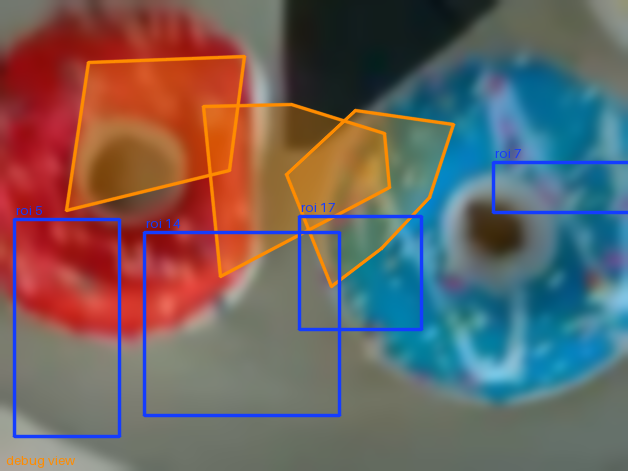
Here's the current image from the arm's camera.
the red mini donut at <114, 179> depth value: 144 mm
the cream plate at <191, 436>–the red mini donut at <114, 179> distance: 42 mm
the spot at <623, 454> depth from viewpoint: 142 mm
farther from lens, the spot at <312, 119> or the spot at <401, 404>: The spot at <401, 404>
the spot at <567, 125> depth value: 141 mm
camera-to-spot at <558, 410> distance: 149 mm
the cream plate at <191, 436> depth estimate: 147 mm
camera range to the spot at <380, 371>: 155 mm
